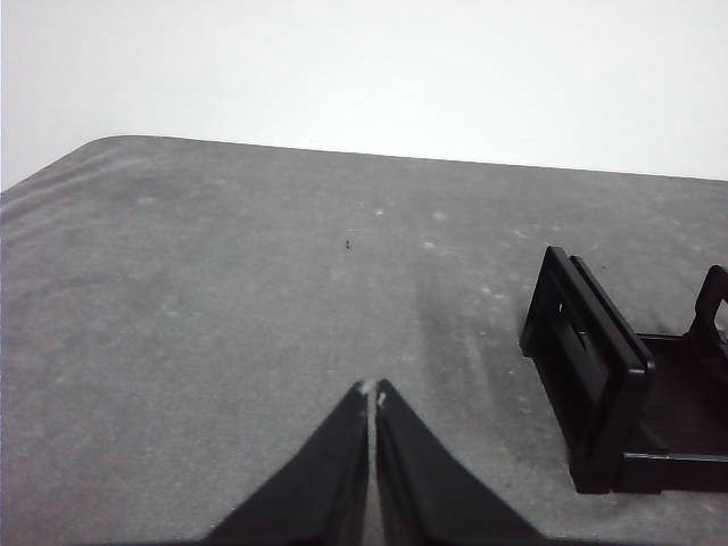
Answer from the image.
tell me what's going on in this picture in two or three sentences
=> a wide grey, lightly speckled surface stretches out under a plain white background, and most of it is bare. a black rack-like object sits at the right edge, partly cut off by the frame. the dark, blurry tips of a gripper poke in from the bottom.
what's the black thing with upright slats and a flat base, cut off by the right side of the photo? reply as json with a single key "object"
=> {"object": "rack"}
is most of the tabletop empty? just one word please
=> yes
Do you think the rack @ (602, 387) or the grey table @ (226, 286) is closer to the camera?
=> rack
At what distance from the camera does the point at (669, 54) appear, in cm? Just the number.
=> 65.7
